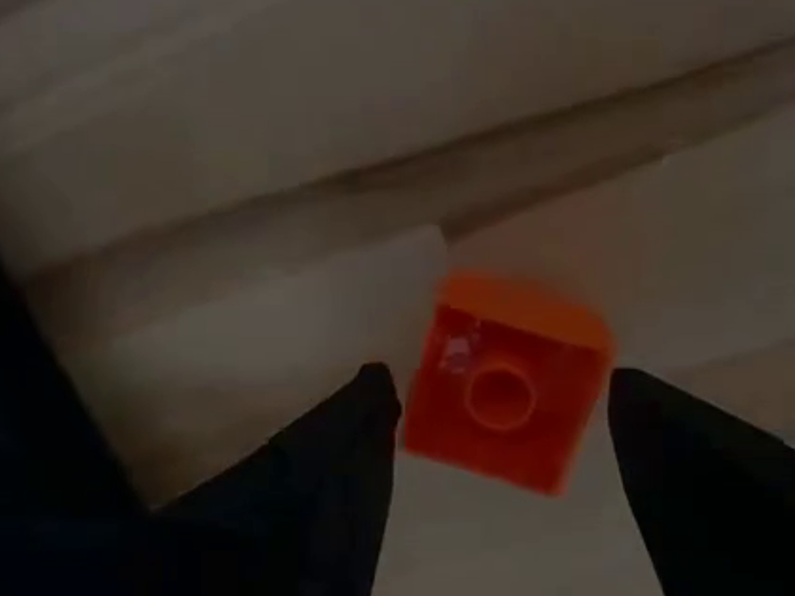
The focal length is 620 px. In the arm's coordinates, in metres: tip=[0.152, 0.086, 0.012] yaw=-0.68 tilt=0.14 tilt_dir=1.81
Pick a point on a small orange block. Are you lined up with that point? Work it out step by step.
Small orange block: pixel (504, 379)
Going straight down, the gripper lands at: (511, 398)
Error right in the image ~ -0.001 m
Error up in the image ~ 0.007 m
Image right, in the arm's axes = (cos(yaw), sin(yaw)) = (cos(-0.68), sin(-0.68)) = (0.778, -0.629)
Image up, in the arm's axes = (-sin(yaw), cos(yaw)) = (0.629, 0.778)
Move = error right * image right + error up * image up = -0.001 * (0.778, -0.629) + 0.007 * (0.629, 0.778) = (0.004, 0.006) m
Target = tip + move = (0.152, 0.086) + (0.004, 0.006) = (0.156, 0.092) m
Length of the move = sqrt(0.004**2 + 0.006**2) = 0.007 m
Lined up (within 0.02 m)? 0.007 < 0.02, so yes
